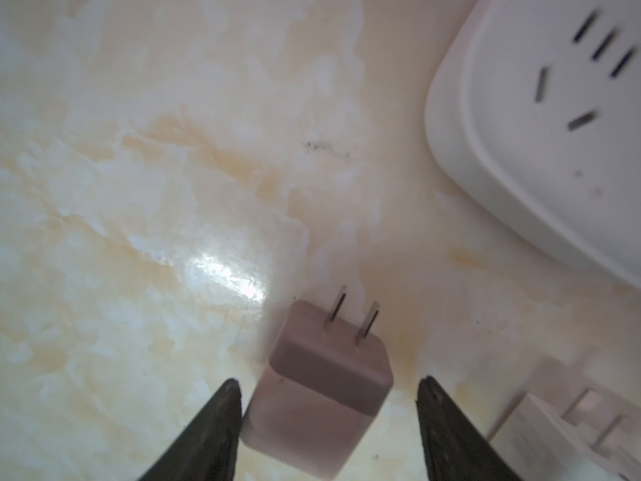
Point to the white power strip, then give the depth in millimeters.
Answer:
(571, 145), 66 millimeters

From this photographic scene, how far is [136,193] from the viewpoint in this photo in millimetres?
105

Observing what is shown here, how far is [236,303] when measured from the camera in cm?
11.1

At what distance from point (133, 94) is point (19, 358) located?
4.66 inches

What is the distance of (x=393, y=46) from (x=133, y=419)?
0.586ft

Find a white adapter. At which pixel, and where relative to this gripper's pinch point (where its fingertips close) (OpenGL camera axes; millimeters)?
(563,437), offset (83, -14, 3)

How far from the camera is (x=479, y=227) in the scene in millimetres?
100

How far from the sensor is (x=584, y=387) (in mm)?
111

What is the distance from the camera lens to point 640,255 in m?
0.070

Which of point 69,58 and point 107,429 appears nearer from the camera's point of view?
point 69,58

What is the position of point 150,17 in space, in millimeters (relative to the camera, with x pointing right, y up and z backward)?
(-57, 71, -93)

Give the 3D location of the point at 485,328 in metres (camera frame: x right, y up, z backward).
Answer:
(0.068, -0.034, -0.108)

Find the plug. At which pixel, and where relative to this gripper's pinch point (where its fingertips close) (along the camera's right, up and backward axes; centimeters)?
(322, 387), offset (-0.1, 0.7, 0.9)

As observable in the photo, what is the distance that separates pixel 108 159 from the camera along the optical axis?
10.3 centimetres

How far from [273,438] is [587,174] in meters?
0.117

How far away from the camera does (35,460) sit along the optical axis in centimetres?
13.1

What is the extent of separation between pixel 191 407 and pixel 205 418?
0.058 meters

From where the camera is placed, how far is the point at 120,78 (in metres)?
0.097

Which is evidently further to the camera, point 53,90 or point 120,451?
point 120,451

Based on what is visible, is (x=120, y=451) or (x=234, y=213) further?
(x=120, y=451)
